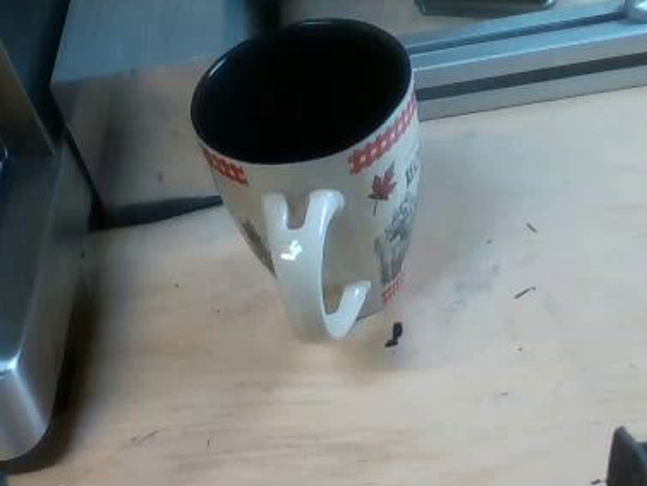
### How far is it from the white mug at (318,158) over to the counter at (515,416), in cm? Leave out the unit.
12.6

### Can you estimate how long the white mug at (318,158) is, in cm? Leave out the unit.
12.1

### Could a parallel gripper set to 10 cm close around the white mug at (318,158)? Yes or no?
yes

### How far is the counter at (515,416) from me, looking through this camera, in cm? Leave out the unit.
40.2

